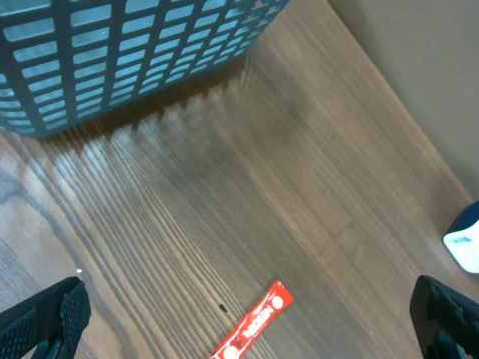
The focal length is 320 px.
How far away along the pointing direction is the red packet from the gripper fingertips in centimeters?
About 19.2 cm.

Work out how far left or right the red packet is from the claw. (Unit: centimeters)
Left by 1.2 cm.

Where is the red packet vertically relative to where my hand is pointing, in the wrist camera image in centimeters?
Down by 27.1 cm.

